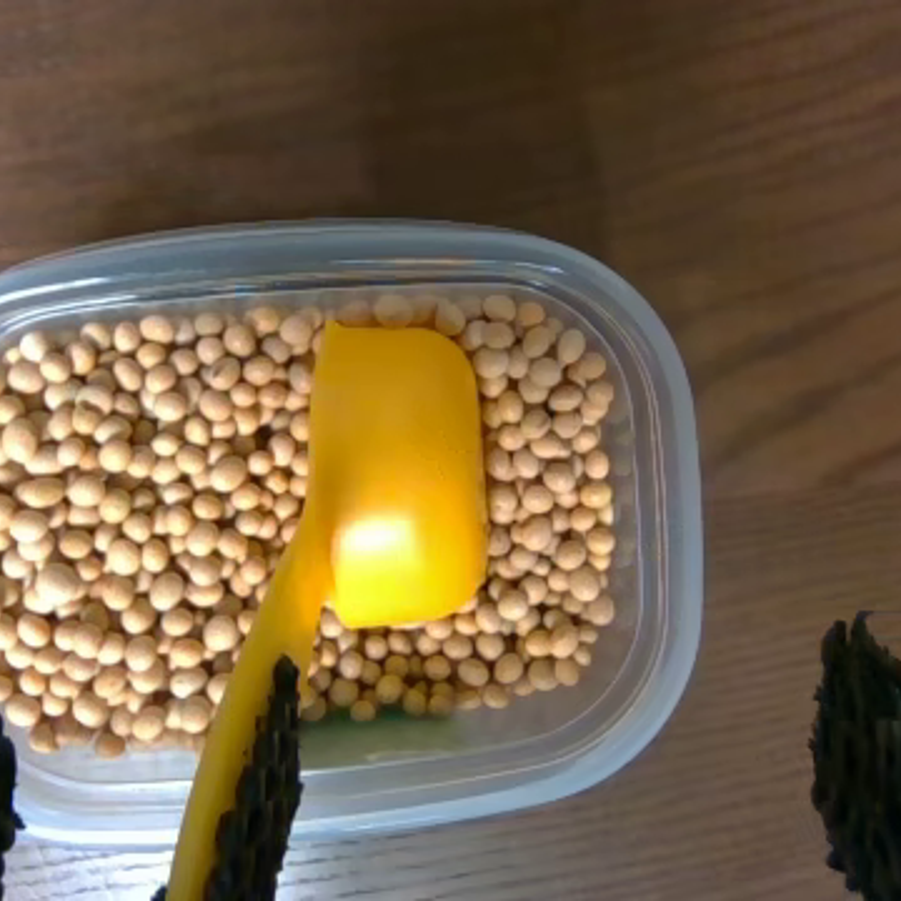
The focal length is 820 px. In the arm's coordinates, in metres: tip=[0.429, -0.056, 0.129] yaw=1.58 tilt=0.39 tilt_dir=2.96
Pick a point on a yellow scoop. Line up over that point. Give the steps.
Yellow scoop: pixel (386, 546)
Where the gripper would land: (365, 613)
Offset right in the image ≈ 0.003 m
Offset up in the image ≈ 0.014 m
Image right, in the arm's axes = (cos(yaw), sin(yaw)) = (cos(1.58), sin(1.58)) = (-0.009, 1.000)
Image up, in the arm's axes = (-sin(yaw), cos(yaw)) = (-1.000, -0.009)
Move = offset right × image right + offset up × image up = 0.003 × (-0.009, 1.000) + 0.014 × (-1.000, -0.009) = (-0.014, 0.003) m
Goal = tip + move = (0.429, -0.056) + (-0.014, 0.003) = (0.415, -0.053) m
Length of the move = √((-0.014)² + 0.003²) = 0.014 m
Lined up before the move (within 0.02 m)? 0.014 < 0.02, so yes
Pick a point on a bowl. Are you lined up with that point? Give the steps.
Bowl: pixel (404, 774)
Where the gripper would land: (365, 613)
Offset right in the image ≈ 0.008 m
Offset up in the image ≈ -0.035 m
Image right, in the arm's axes = (cos(yaw), sin(yaw)) = (cos(1.58), sin(1.58)) = (-0.009, 1.000)
Image up, in the arm's axes = (-sin(yaw), cos(yaw)) = (-1.000, -0.009)
Move = offset right × image right + offset up × image up = 0.008 × (-0.009, 1.000) + (-0.035) × (-1.000, -0.009) = (0.035, 0.008) m
Goal = tip + move = (0.429, -0.056) + (0.035, 0.008) = (0.464, -0.048) m
Length of the move = √(0.035² + 0.008²) = 0.036 m
Lined up (within 0.02 m)? 0.036 ≥ 0.02, so no
